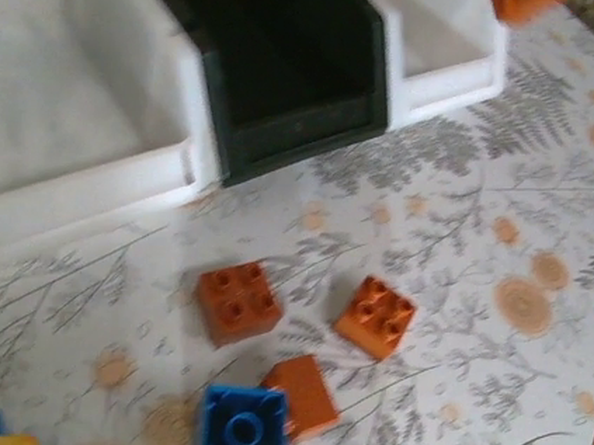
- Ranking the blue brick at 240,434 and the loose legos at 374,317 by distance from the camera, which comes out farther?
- The loose legos is the more distant one.
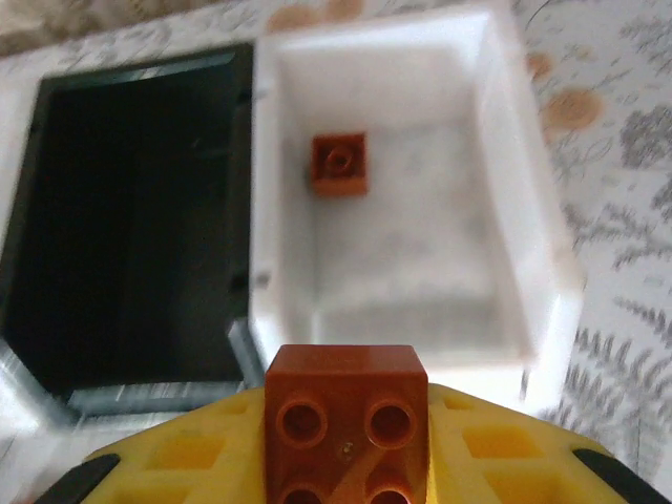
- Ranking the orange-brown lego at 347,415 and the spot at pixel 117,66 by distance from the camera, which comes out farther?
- The spot at pixel 117,66 is the more distant one.
